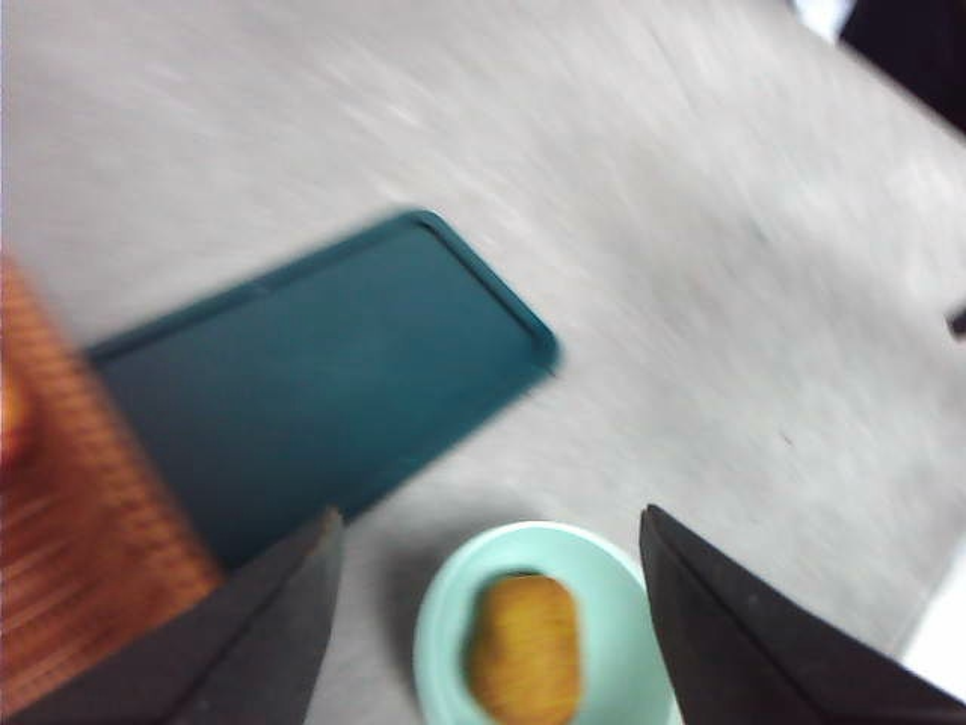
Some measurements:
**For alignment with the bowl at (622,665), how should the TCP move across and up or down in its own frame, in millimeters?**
right 63, down 190

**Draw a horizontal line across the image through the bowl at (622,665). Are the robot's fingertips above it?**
yes

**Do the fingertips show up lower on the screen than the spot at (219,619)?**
no

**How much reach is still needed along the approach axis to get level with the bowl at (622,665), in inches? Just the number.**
6.4

